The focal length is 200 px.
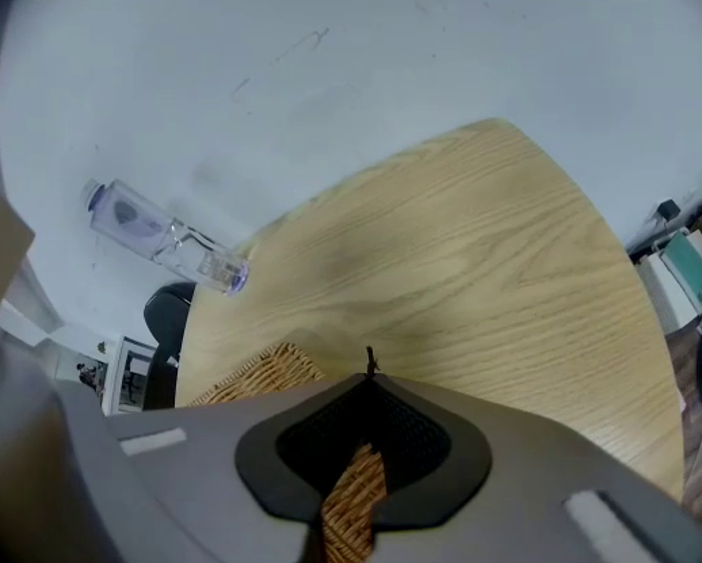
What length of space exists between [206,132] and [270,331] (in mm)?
237

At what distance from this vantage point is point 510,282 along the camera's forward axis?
0.361 ft

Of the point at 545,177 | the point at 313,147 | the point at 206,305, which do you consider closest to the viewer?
the point at 545,177

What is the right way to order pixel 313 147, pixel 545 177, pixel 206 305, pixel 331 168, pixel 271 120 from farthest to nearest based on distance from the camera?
pixel 206 305 > pixel 331 168 > pixel 313 147 > pixel 271 120 > pixel 545 177

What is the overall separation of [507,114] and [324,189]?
24.8cm

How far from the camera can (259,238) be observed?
0.306 metres

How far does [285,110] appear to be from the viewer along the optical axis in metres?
0.171

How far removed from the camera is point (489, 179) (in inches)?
5.56

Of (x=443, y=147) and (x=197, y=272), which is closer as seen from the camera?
(x=443, y=147)

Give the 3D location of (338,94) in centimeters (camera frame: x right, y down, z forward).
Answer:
(-1.7, -18.4, 15.9)

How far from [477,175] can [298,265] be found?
0.663ft

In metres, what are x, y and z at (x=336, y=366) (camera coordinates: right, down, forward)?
(-0.012, 0.068, 0.156)

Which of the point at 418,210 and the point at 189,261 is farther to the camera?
the point at 189,261

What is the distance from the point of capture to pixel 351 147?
210 mm

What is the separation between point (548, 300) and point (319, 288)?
184 millimetres

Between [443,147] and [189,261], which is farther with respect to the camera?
[189,261]

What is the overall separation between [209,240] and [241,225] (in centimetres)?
7.3

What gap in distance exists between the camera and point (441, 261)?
0.465 ft

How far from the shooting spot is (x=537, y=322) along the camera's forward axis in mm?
93

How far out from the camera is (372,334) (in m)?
0.151

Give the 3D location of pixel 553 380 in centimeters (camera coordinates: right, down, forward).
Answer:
(11.4, 5.8, 7.8)

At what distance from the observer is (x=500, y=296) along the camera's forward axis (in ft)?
0.364

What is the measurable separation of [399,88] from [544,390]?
0.272 meters
